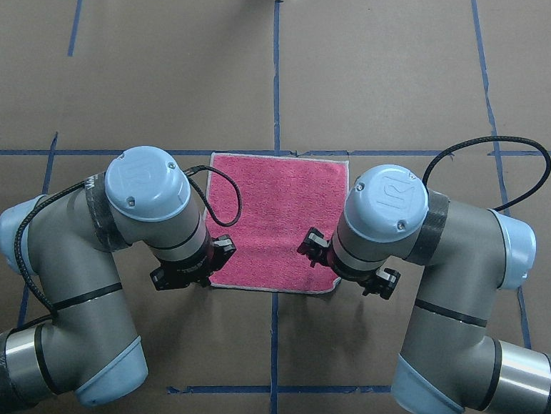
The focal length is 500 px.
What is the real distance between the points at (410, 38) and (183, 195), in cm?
66.9
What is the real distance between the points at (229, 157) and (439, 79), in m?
0.429
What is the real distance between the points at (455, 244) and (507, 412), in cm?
17.0
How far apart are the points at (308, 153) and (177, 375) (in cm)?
43.1
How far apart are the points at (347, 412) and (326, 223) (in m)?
0.300
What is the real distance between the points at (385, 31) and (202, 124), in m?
0.409
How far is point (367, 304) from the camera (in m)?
0.800
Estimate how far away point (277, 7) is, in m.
1.012
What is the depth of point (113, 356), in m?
0.499
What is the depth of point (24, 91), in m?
0.934
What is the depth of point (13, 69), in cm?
95.6
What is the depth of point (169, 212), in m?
0.510
